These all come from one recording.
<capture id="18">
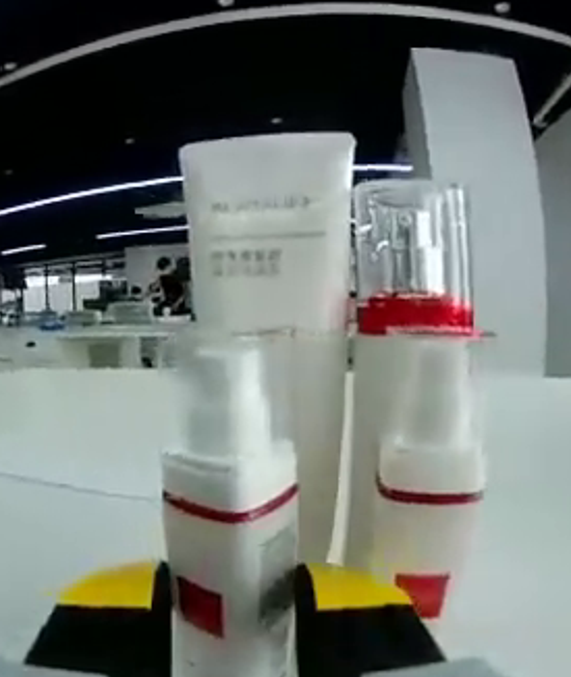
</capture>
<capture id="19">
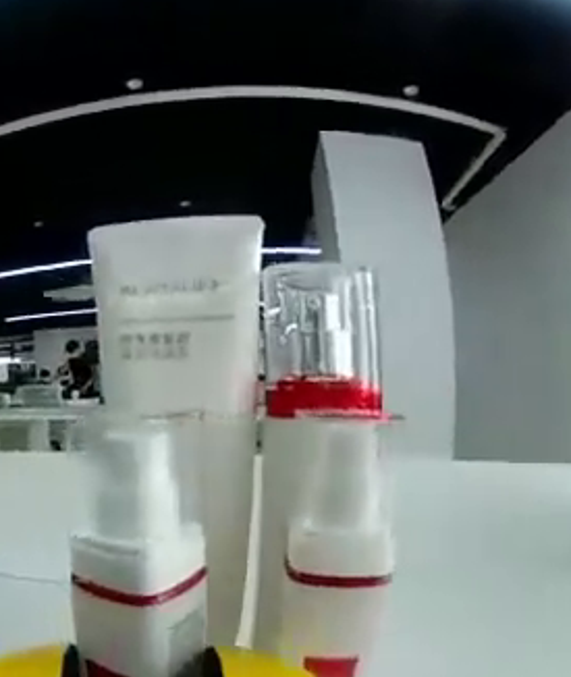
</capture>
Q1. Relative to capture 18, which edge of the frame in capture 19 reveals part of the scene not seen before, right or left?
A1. right

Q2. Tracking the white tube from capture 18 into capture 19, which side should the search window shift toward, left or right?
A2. left

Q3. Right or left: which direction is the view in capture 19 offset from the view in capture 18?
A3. right

